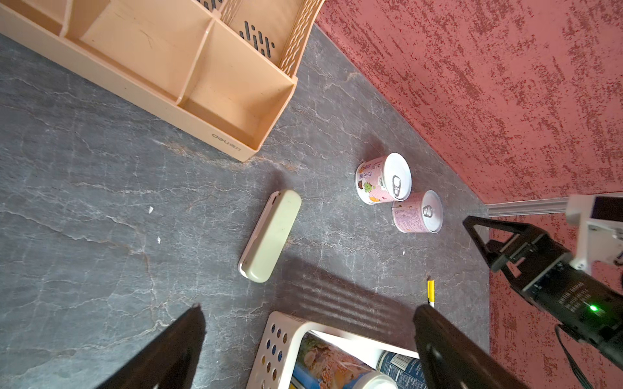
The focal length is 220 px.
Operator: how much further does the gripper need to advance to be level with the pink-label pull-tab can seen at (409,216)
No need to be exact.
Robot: 28 cm
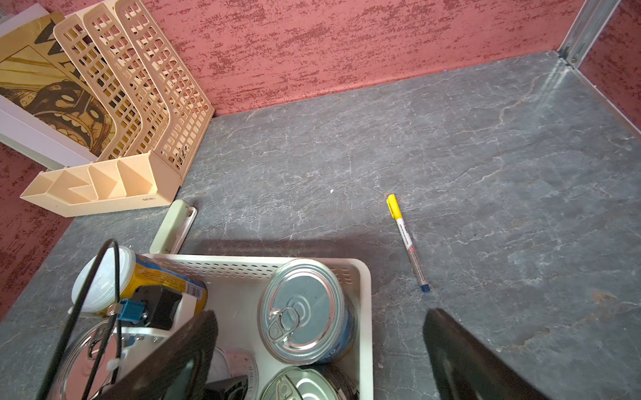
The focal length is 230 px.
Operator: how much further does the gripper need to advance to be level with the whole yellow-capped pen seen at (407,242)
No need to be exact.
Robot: 20 cm
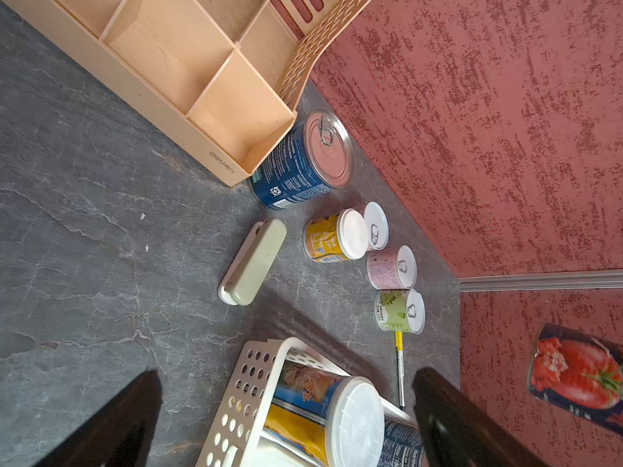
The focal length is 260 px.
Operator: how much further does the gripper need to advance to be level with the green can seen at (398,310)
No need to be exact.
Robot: 30 cm
